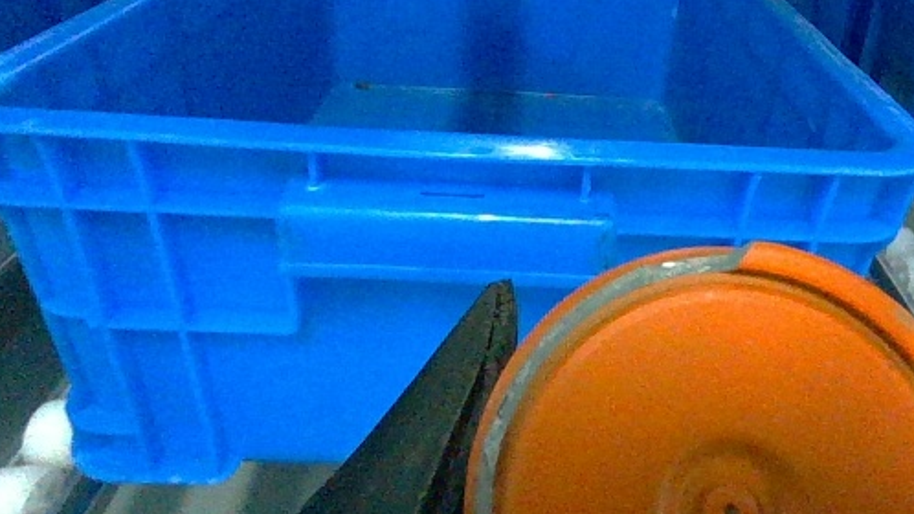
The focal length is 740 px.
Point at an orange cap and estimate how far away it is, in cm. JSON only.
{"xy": [727, 426], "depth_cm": 6.2}
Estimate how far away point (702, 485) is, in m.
0.061
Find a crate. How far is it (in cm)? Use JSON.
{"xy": [267, 166], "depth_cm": 22.2}
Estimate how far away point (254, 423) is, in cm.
28.4
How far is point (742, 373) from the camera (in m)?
0.062
